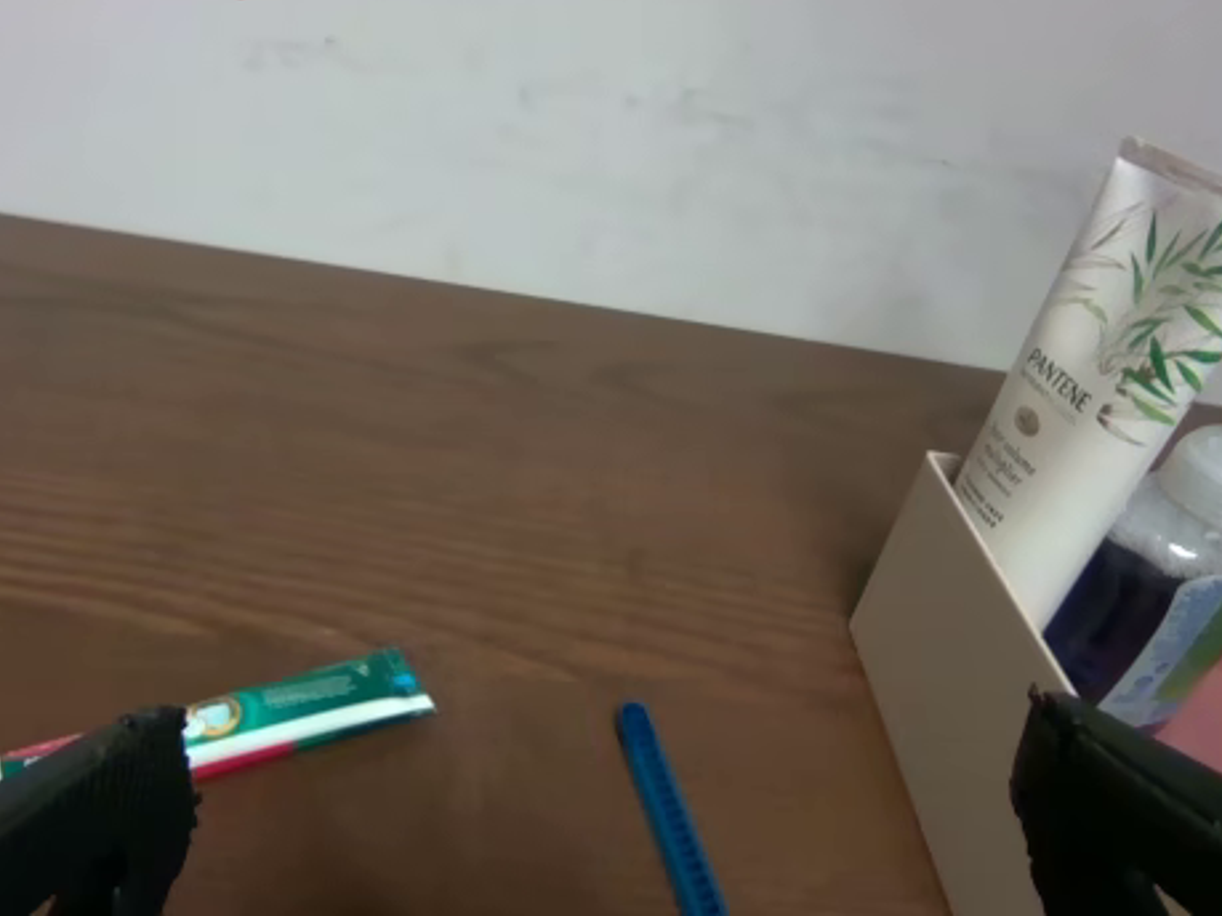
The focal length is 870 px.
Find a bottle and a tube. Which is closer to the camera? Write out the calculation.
Bottle: pixel (1194, 560), depth ~ 27.9 cm
Tube: pixel (1186, 240), depth ~ 23.5 cm
Depths: 23.5 < 27.9
Answer: tube
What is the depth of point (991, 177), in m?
0.567
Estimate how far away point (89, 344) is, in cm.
45.4
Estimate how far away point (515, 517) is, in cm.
39.5
